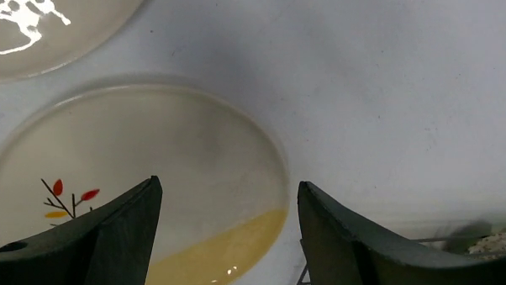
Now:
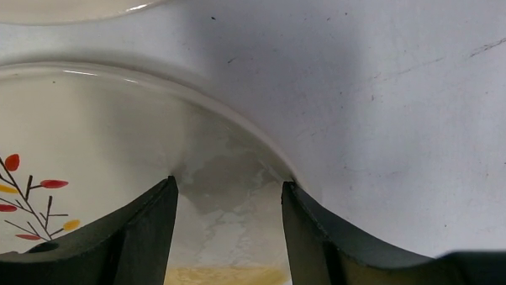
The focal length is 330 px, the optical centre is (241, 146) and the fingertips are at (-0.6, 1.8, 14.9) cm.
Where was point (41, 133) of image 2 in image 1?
[71, 154]
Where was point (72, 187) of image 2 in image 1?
[103, 192]
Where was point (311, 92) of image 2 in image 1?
[230, 55]
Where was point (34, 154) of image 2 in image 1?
[71, 174]
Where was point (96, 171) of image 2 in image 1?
[116, 171]
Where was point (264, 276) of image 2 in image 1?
[272, 219]
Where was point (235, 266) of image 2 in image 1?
[249, 221]
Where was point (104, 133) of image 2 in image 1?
[112, 137]
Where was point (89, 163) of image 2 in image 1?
[109, 166]
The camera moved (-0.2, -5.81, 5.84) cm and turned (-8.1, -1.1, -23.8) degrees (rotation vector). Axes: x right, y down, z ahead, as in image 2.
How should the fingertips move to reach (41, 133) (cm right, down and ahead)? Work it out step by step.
Match in image 1: (71, 154)
Lens distortion: small
Corrected for the turn = (71, 154) rotated by (8.1, 1.1, 23.8) degrees = (96, 40)
Shift in y = 40 − 133 = -93 px
Pixels from centre = 40 − 146 = -106 px
Depth = (focal length × move down − pixels from centre × move ahead) ÷ shift = (330 × (-5.81) − (-106) × 5.84) ÷ (-93) = (-1917.3 − (-619.04)) ÷ (-93) = -1298.26 ÷ (-93) = 14.0 cm
Right of the camera = (x − centre x) × depth ÷ focal length = (41 − 241) × 14.0 ÷ 330 = -8.5 cm
Down from the camera = (y − centre y) × depth ÷ focal length = (133 − 146) × 14.0 ÷ 330 = -0.6 cm
Offset = (right, down, depth) − fingertips = (-8.5, -0.6, 14.0) − (-0.6, 1.8, 14.9) = (-7.9, -2.4, -0.9) cm
Is that point where the fingertips would close? no
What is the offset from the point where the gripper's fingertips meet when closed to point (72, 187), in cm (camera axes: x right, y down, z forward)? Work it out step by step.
Match in image 1: (103, 192)
Lens distortion: small
Corrected for the turn = (103, 192) rotated by (8.1, 1.1, 23.8) degrees = (113, 88)
Shift in y = 88 − 187 = -99 px
Pixels from centre = 88 − 146 = -58 px
Depth = (focal length × move down − pixels from centre × move ahead) ÷ shift = (330 × (-5.81) − (-58) × 5.84) ÷ (-99) = (-1917.3 − (-338.72)) ÷ (-99) = -1578.58 ÷ (-99) = 15.9 cm
Right of the camera = (x − centre x) × depth ÷ focal length = (72 − 241) × 15.9 ÷ 330 = -8.1 cm
Down from the camera = (y − centre y) × depth ÷ focal length = (187 − 146) × 15.9 ÷ 330 = 2.0 cm
Offset = (right, down, depth) − fingertips = (-8.1, 2.0, 15.9) − (-0.6, 1.8, 14.9) = (-7.5, 0.2, 1.0) cm
Is that point where the fingertips would close? no
